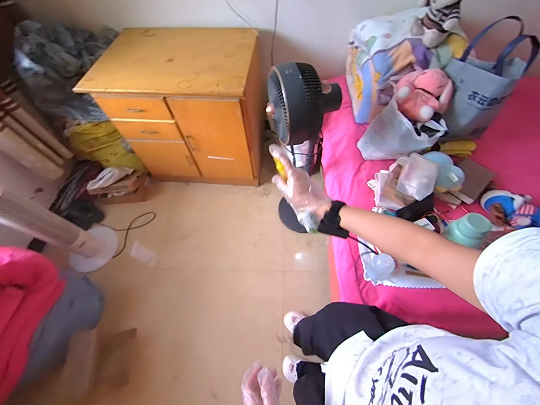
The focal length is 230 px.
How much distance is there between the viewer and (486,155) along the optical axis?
122.9 cm

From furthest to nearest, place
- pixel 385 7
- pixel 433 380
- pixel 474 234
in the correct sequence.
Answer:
pixel 385 7 > pixel 474 234 > pixel 433 380

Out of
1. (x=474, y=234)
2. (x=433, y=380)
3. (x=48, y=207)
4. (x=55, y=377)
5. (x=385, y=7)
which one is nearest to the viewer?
(x=433, y=380)

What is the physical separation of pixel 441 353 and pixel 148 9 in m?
1.999

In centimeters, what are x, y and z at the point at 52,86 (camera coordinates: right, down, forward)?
(-121.2, -64.7, 130.4)

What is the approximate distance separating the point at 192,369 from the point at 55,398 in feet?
1.831

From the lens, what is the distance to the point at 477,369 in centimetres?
19.1

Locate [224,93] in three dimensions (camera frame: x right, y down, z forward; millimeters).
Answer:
(-207, -502, 1075)

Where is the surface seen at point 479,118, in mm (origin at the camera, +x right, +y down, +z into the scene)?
(923, -367, 1028)

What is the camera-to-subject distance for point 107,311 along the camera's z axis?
133.7 cm

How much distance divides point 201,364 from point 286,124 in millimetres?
1256

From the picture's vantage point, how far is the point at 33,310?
1061 millimetres

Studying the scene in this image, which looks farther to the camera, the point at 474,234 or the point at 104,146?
the point at 104,146

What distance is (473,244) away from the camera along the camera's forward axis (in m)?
0.796

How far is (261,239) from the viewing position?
5.032 feet

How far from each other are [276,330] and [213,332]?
1.146 feet

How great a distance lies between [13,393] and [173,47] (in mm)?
1753

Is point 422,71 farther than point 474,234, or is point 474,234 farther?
point 422,71

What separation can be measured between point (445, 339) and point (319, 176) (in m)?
1.444

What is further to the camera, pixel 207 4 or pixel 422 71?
pixel 207 4

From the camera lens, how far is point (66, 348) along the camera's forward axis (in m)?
1.081

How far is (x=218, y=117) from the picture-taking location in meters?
1.220

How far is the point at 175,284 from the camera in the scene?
4.837 feet
